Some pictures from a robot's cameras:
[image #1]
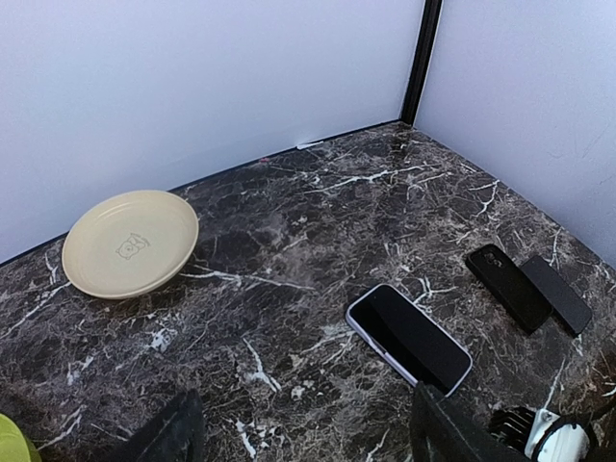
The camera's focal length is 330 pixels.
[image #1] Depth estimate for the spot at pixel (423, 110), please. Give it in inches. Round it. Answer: ~32 inches
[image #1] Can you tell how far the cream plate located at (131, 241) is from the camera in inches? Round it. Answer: ~17 inches
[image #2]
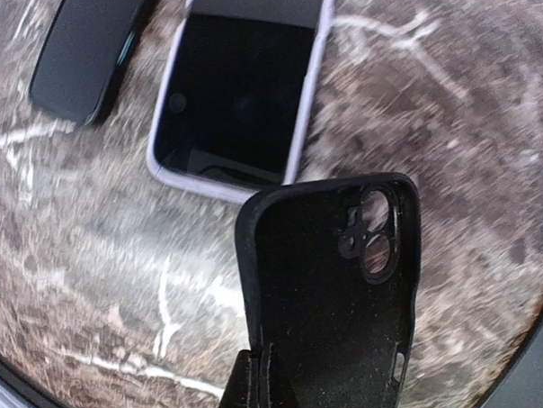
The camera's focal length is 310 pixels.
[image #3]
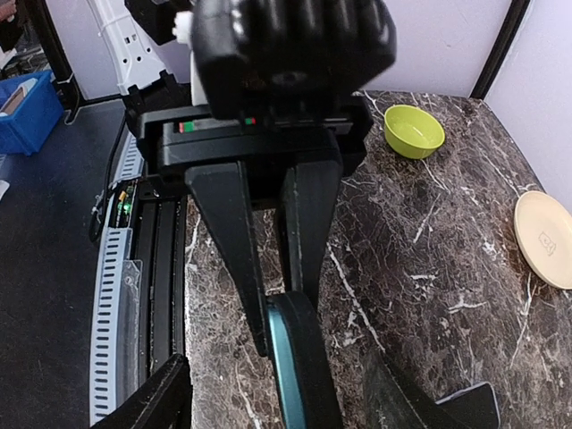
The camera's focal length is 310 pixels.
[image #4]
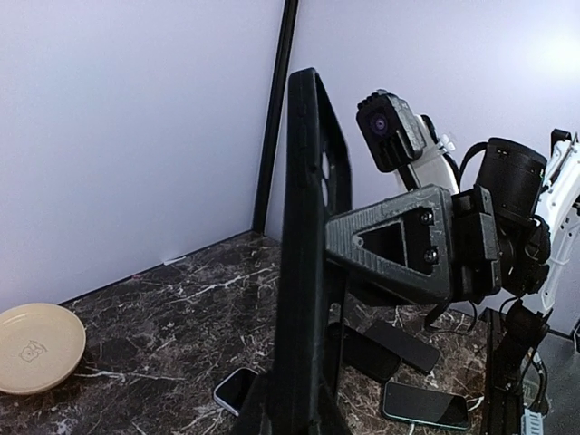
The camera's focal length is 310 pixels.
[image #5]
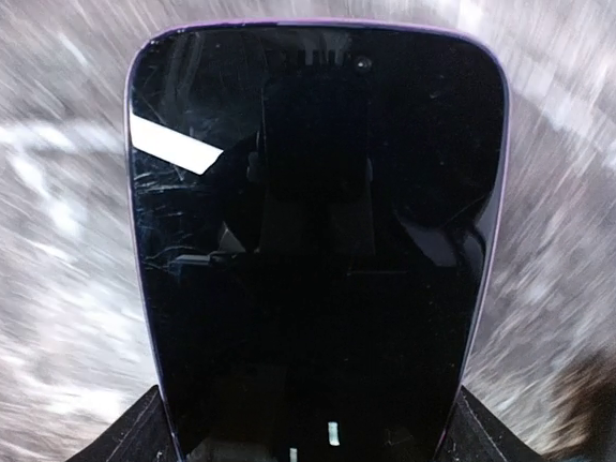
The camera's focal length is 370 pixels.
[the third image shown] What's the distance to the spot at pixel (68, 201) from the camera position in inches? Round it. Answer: ~17 inches
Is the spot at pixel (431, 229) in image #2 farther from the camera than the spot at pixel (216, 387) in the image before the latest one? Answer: Nope
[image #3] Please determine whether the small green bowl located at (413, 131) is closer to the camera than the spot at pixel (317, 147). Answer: Nope
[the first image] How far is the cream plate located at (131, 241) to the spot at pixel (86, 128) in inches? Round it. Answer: ~7 inches
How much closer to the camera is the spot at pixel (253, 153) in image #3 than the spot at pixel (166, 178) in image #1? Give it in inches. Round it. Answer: 17 inches
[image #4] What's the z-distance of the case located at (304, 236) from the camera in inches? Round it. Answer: ~3 inches
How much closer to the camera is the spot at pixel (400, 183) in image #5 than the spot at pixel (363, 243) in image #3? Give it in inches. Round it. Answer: 14 inches
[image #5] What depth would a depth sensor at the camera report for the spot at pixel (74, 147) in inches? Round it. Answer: ~5 inches
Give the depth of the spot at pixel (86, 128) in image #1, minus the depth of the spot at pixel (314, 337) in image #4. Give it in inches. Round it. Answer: 13 inches
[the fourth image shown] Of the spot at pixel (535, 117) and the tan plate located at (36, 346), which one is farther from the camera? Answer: The spot at pixel (535, 117)
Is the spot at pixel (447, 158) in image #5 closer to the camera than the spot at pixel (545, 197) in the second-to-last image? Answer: Yep
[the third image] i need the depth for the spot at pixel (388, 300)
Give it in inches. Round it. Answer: ~14 inches
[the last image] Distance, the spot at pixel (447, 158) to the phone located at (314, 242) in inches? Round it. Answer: ~1 inch
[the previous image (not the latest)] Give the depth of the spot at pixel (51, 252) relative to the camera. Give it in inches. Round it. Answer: ~18 inches
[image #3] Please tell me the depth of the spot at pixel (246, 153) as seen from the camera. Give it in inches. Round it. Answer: ~4 inches
